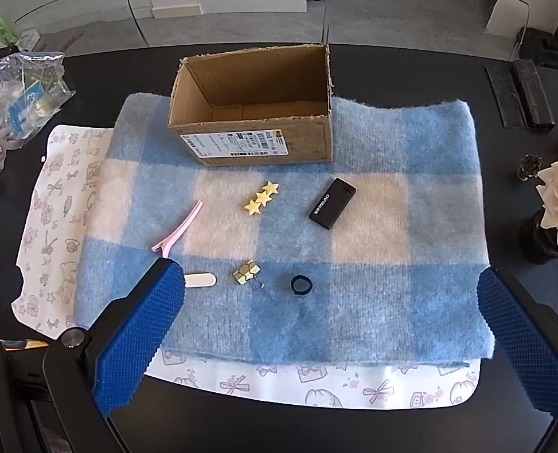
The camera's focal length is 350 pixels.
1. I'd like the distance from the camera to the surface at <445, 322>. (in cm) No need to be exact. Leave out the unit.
40
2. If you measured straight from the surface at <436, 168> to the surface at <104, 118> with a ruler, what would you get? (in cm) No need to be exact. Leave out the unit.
60
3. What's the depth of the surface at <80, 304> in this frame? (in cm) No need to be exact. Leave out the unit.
46
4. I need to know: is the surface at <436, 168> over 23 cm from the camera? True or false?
True
